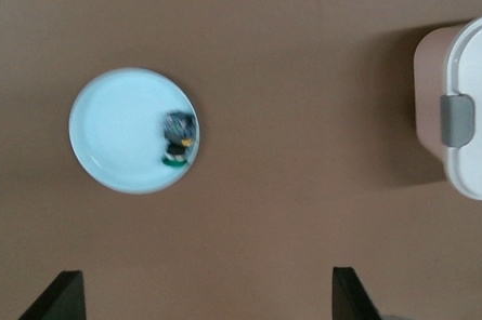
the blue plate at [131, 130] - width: 0.187 meters
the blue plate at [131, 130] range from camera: 0.626 meters
